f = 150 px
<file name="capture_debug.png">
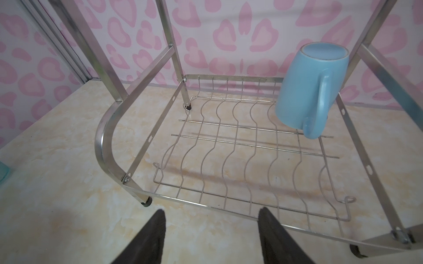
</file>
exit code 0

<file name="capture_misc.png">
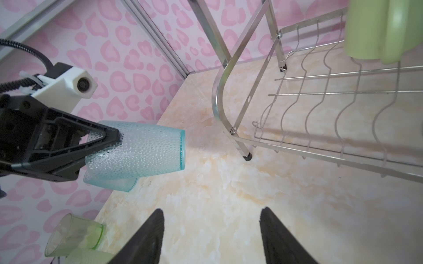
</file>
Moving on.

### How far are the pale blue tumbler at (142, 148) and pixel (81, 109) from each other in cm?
45.6 cm

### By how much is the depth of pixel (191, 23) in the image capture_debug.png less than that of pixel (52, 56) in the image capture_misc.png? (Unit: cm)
6.5 cm

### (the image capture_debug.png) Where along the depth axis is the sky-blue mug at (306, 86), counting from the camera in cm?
20.8 cm

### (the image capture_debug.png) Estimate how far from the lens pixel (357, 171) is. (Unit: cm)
25.5 cm

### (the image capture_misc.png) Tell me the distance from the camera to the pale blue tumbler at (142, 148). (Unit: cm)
18.6 cm

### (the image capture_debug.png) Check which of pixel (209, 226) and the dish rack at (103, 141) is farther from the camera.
Pixel (209, 226)

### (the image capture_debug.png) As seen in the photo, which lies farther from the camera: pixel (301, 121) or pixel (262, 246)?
Pixel (301, 121)

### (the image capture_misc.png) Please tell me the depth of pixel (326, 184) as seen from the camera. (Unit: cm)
20.4 cm

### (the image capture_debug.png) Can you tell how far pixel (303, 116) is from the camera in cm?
23.1 cm

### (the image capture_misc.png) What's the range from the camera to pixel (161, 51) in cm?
63.2 cm

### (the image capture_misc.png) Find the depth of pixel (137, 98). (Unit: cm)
60.0 cm

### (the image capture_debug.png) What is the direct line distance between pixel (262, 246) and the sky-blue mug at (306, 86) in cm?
20.3 cm

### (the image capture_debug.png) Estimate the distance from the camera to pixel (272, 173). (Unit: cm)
26.6 cm

